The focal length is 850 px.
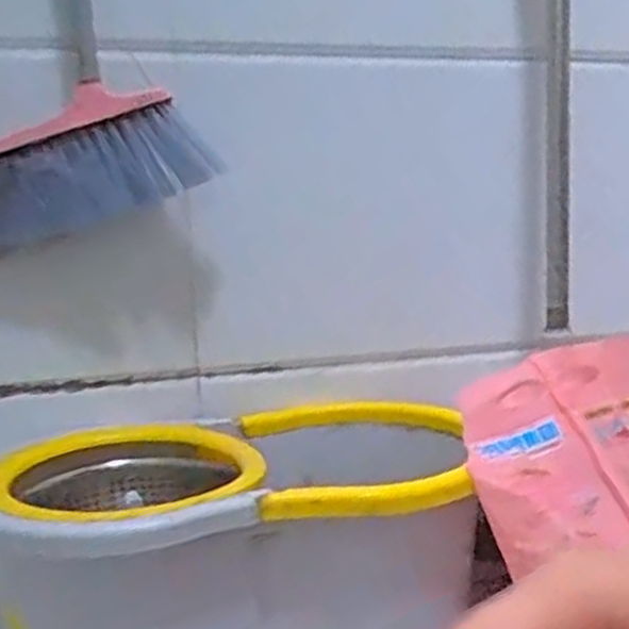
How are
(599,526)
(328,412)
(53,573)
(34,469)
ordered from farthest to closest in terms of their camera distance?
(328,412)
(34,469)
(599,526)
(53,573)

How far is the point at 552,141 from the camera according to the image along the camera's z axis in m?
0.826

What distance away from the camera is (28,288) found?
77.2 cm

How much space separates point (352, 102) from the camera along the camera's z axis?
82.0 cm

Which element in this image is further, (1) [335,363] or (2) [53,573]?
(1) [335,363]

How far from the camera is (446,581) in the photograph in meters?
0.706

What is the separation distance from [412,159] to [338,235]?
0.109 m

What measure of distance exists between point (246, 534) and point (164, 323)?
0.291m

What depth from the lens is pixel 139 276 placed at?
805mm

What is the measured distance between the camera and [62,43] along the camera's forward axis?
0.783 metres

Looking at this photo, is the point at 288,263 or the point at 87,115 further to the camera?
the point at 288,263

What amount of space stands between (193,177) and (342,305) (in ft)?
0.846

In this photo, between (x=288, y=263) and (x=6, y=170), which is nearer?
(x=6, y=170)

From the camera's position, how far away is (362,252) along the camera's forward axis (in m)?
0.925

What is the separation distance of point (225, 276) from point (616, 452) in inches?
15.91

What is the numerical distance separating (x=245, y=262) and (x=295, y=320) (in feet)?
0.346

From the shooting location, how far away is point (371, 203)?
0.895 m

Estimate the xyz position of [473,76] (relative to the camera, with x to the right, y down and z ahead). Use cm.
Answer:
(16.0, -23.9, 86.8)

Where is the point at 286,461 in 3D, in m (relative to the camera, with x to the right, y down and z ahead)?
(-0.027, 0.145, 0.835)

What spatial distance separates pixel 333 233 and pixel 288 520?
0.353 meters

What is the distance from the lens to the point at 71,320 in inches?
31.81

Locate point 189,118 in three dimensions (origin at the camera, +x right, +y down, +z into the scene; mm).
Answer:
(-105, -166, 746)

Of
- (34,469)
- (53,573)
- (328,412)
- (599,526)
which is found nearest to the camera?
(53,573)
